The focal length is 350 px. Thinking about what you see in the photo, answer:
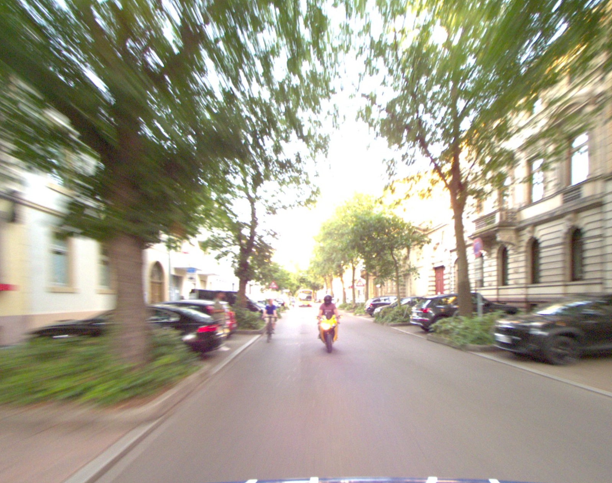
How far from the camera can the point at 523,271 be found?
56.7ft

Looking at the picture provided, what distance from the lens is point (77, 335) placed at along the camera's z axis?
7.84 meters

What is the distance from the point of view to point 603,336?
7.05 metres

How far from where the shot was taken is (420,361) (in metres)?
8.63

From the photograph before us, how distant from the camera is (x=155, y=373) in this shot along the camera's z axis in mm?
5302

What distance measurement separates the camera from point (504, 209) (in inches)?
799

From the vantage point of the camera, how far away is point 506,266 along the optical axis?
1963cm

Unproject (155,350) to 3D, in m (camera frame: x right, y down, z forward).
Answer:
(-2.55, 1.85, 5.77)

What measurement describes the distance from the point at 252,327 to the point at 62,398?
1166cm

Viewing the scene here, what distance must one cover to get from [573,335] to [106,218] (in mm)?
9006

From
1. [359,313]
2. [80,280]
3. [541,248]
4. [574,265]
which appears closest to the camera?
[80,280]

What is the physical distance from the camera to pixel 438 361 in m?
8.65

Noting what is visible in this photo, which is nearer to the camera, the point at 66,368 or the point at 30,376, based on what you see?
the point at 30,376

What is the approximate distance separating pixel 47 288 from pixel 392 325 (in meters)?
14.9

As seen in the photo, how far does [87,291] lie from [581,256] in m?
20.6

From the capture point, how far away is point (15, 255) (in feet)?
35.4

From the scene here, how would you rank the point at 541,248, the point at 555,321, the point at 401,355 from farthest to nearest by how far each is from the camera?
the point at 541,248 > the point at 401,355 > the point at 555,321

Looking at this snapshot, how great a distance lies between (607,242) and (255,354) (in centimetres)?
1310

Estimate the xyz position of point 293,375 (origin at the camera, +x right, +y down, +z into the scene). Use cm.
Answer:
(-26, 296, 736)

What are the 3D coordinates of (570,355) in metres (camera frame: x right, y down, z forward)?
(5.65, 2.40, 6.99)

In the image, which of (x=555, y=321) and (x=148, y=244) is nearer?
(x=148, y=244)

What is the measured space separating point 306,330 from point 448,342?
8496 mm

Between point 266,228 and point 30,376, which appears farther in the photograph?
point 266,228
